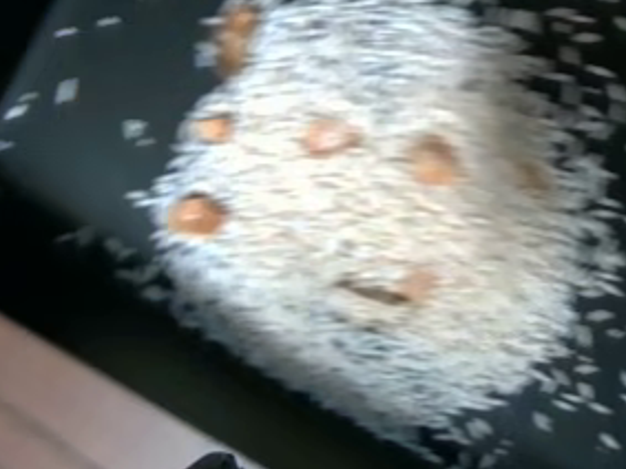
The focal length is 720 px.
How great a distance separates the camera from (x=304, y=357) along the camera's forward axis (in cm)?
24.1

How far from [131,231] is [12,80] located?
60mm

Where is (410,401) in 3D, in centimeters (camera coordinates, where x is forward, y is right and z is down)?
(23.6, 3.2, 5.5)

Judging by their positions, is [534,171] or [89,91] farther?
[89,91]

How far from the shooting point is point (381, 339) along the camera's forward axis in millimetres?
235

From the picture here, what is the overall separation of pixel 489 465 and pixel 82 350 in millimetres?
131

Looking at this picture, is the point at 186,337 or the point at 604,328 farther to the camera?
the point at 186,337

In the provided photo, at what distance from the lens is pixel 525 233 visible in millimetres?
221

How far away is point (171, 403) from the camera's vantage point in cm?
21.1

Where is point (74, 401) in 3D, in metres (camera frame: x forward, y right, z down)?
(0.262, -0.079, 0.057)

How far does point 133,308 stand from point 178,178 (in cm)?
4.5

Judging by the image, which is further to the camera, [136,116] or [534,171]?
[136,116]

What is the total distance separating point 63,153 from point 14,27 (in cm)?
4.0

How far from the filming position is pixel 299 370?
0.792 feet

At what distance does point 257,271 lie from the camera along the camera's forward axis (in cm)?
24.0

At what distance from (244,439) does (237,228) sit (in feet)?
0.216

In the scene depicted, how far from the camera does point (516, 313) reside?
0.225m

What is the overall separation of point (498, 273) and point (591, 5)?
0.089m

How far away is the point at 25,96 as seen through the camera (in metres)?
0.250

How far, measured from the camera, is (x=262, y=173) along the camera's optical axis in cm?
23.6

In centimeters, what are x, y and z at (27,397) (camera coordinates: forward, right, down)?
(26.5, -9.4, 5.5)
